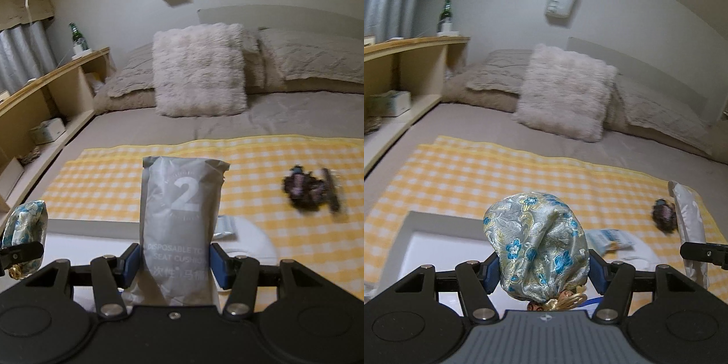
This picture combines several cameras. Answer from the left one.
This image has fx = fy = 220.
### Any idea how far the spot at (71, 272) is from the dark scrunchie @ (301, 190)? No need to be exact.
376 mm.

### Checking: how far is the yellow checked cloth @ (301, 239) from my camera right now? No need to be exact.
320 mm.

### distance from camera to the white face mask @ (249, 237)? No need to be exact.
347 mm.

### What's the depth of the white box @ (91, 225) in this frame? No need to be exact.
397 mm.

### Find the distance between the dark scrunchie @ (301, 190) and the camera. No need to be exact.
345 mm.

